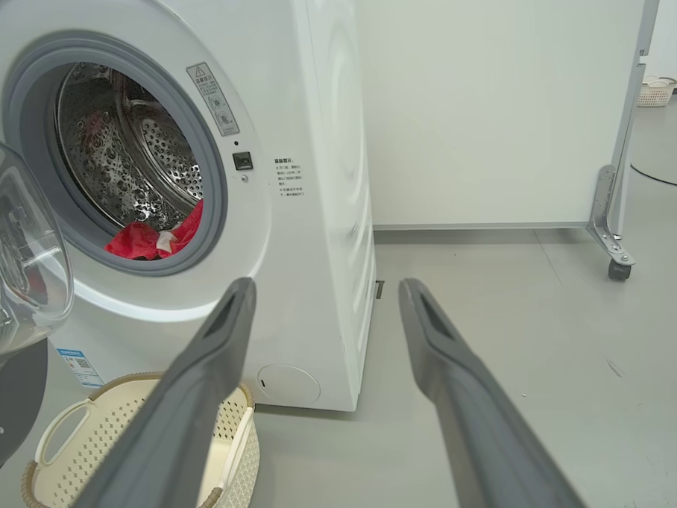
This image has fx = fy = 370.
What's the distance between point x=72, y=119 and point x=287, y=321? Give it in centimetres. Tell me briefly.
distance from point x=72, y=119 to point x=287, y=321 is roughly 47.6 cm

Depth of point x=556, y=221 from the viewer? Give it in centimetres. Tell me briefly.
Along the camera's viewing axis, point x=556, y=221 is 102.6 cm out.

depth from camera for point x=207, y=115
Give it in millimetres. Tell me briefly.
Relative to the camera, point x=207, y=115 sits at a depth of 418 mm.

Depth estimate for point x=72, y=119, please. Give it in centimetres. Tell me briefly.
The camera sees point x=72, y=119 at a depth of 56.7 cm.

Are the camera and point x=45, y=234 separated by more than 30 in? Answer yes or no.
no

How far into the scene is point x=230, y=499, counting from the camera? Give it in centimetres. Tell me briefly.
The depth of point x=230, y=499 is 41.9 cm.

